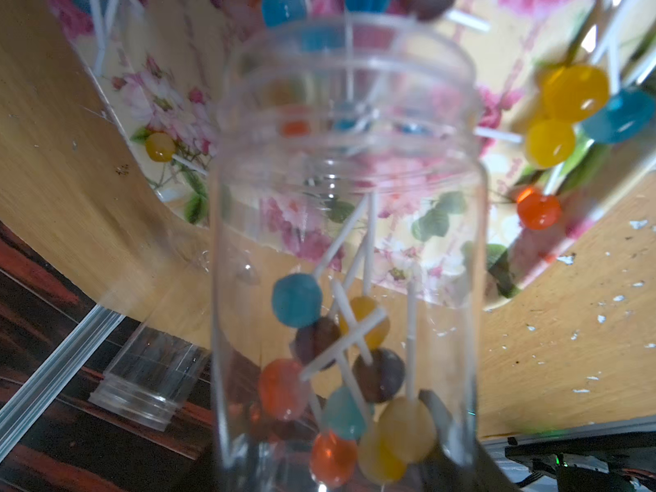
Q1. What's the camera's distance to pixel x=168, y=448?
A1. 7 cm.

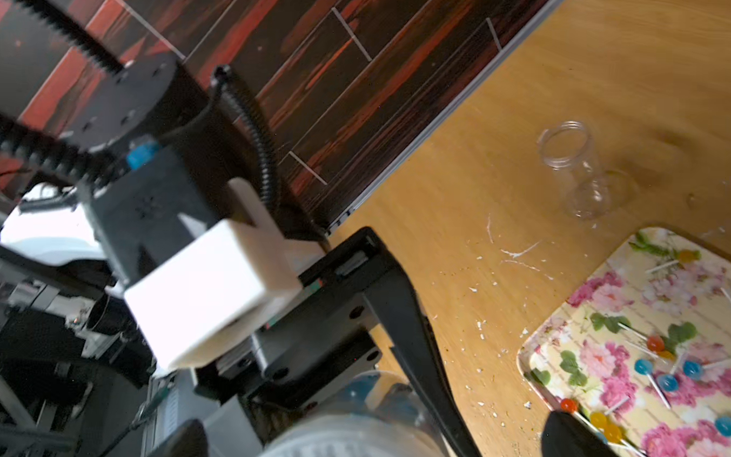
Q2. What's the camera's distance to pixel x=27, y=56?
A2. 51 cm.

